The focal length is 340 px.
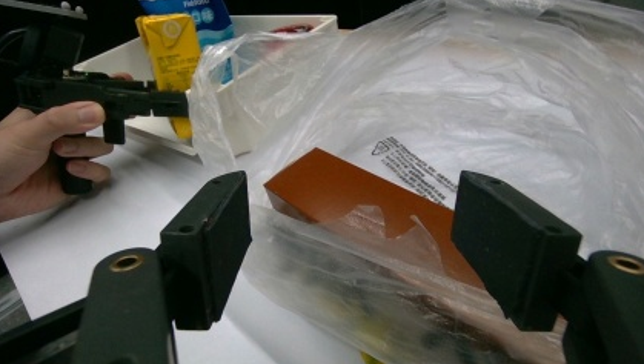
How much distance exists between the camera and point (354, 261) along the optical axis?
0.155 meters

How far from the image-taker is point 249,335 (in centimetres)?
19.8

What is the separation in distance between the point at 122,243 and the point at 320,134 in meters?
0.190

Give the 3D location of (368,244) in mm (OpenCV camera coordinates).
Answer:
(22, 30, 157)

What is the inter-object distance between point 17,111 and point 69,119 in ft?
0.134

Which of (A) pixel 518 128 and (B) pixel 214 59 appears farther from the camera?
(A) pixel 518 128

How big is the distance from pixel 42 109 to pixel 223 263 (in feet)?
0.942

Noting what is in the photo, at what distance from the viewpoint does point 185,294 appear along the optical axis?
7.2 cm

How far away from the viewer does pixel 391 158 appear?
0.944 ft

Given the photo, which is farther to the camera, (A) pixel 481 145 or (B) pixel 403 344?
(A) pixel 481 145

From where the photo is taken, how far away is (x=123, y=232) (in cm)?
28.9

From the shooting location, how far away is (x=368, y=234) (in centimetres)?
16.2

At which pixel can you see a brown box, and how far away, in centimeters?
[366,197], 18.5 centimeters

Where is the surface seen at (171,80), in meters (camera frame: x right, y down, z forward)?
(-0.143, -0.097, 0.316)

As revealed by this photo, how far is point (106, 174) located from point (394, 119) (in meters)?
0.283

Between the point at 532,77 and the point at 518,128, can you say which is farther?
the point at 518,128

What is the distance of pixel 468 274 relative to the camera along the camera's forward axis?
0.137 m

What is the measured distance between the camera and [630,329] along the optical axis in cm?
5.0
